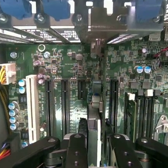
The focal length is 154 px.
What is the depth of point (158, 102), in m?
0.200
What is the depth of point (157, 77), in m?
0.195
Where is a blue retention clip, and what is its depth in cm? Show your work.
Pixel: (50, 1)
Edge pixels: (42, 3), (67, 2)
Apparent size = √((67 - 42)² + (3 - 2)²) = 25 px
Real size ≈ 1.1 cm
Depth = focal length · real size / apparent size = 154 · 1.1 / 25 = 6.8 cm
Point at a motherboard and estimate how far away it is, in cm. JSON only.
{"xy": [76, 86], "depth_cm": 19.7}
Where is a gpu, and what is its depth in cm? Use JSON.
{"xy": [95, 110], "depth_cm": 14.6}
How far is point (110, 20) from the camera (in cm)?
8.0
